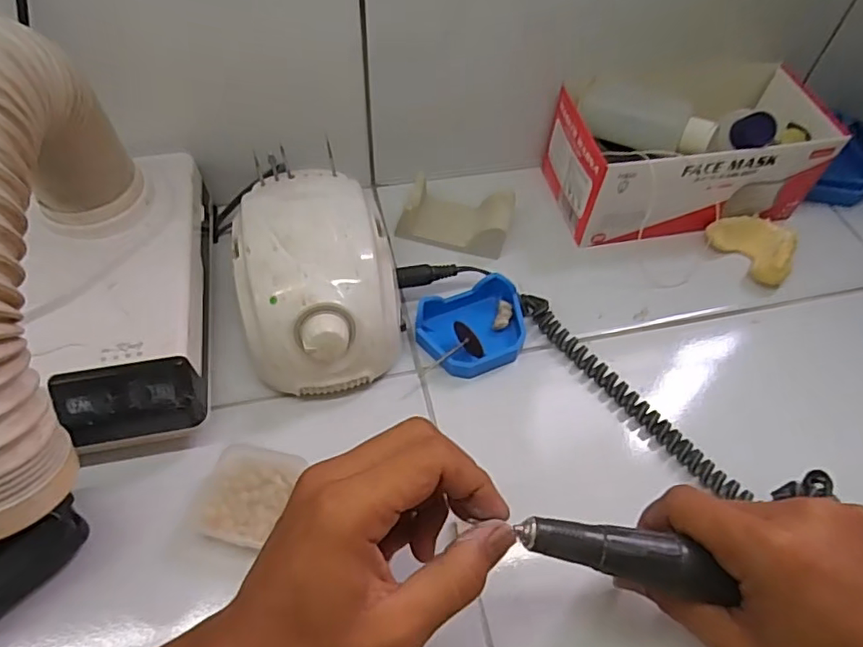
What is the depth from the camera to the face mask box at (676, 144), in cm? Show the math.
Edge pixels: (542, 173), (849, 132)
True size parallel to the image plane: about 25.5 cm
Apparent size = sqrt((849 - 542)^2 + (173 - 132)^2) = 310 px
Focal length: about 570 px
Distance from the camera = focal length * true size / apparent size = 570 * 25.5 / 310 = 46.9 cm
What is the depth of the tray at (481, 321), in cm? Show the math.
Edge pixels: (417, 343), (521, 305)
True size parallel to the image plane: about 8.0 cm
Apparent size = sqrt((521 - 417)^2 + (343 - 305)^2) = 111 px
Distance from the camera = focal length * true size / apparent size = 570 * 8.0 / 111 = 41.1 cm
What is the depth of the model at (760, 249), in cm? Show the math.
Edge pixels: (705, 239), (797, 239)
True size parallel to the image plane: about 7.4 cm
Apparent size = 797 - 705 = 92 px
Distance from the camera = focal length * true size / apparent size = 570 * 7.4 / 92 = 45.8 cm
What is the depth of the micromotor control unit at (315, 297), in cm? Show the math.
Edge pixels: (315, 169), (315, 395)
True size parallel to the image plane: about 15.5 cm
Apparent size = 395 - 169 = 226 px
Distance from the camera = focal length * true size / apparent size = 570 * 15.5 / 226 = 39.1 cm
